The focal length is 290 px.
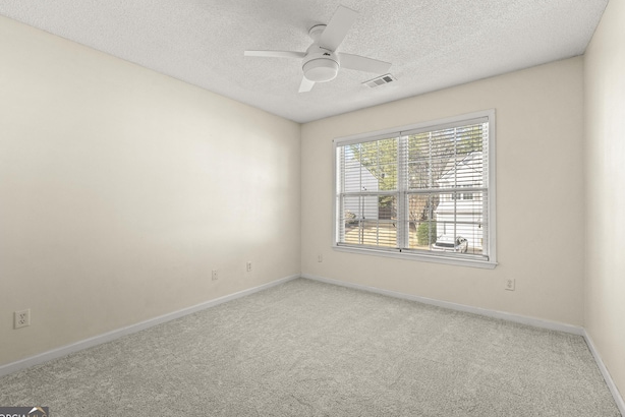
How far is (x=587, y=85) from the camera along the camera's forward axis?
8.48 feet

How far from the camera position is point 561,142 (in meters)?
2.81

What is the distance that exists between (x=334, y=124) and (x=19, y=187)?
3647 mm

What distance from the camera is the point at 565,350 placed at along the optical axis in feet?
7.99

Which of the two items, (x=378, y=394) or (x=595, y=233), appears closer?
(x=378, y=394)

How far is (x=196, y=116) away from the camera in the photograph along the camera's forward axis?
3411 mm

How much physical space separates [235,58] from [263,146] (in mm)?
1597

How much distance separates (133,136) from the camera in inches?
112

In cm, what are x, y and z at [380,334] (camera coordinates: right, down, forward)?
(64, 119, 277)

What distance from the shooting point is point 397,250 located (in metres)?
3.94

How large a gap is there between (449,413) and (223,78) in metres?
3.48

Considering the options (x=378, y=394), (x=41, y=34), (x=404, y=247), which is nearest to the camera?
(x=378, y=394)

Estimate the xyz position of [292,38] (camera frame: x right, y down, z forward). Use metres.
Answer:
(-0.16, -1.38, 2.39)

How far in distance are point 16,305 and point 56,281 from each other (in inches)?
10.6

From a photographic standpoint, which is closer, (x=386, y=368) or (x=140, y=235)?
(x=386, y=368)

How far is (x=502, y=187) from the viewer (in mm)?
3128

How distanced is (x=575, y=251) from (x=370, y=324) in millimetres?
2038

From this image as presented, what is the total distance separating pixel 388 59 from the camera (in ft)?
9.13

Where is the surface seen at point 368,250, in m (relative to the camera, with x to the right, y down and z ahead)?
(0.80, 0.60, 4.16)

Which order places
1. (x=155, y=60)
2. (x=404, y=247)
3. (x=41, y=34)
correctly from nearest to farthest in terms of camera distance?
(x=41, y=34) < (x=155, y=60) < (x=404, y=247)

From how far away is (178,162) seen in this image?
323cm

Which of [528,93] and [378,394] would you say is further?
[528,93]

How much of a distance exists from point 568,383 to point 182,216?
11.8 ft
